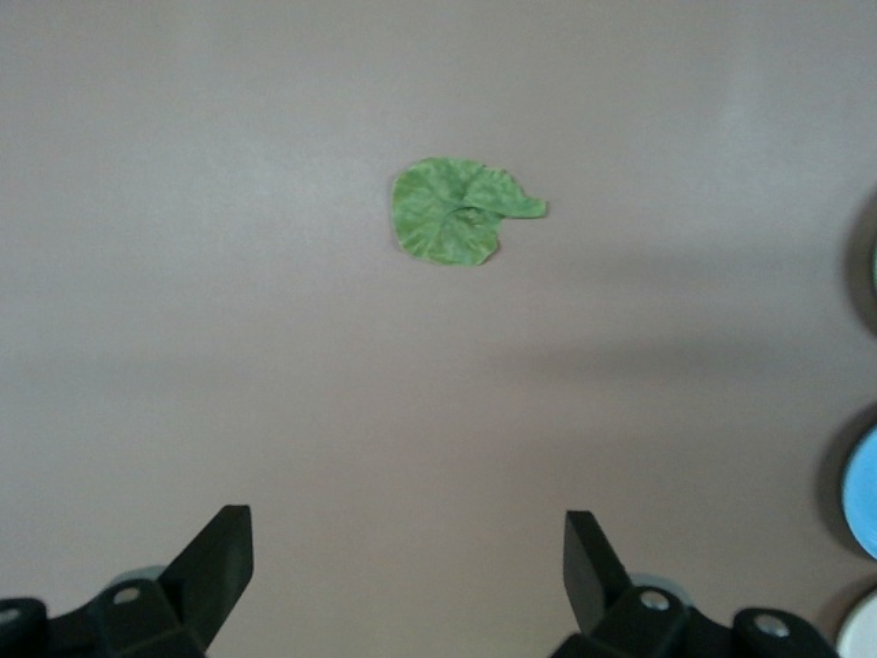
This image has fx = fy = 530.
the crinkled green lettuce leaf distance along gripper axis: 373 mm
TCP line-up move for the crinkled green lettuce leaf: right by 19 mm, up by 160 mm
